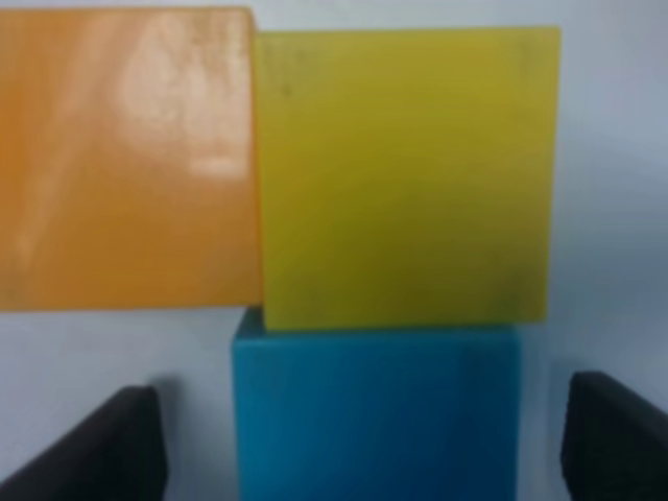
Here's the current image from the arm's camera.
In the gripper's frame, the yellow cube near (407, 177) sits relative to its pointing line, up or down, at 5 cm up.
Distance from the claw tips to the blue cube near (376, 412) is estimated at 3 cm.
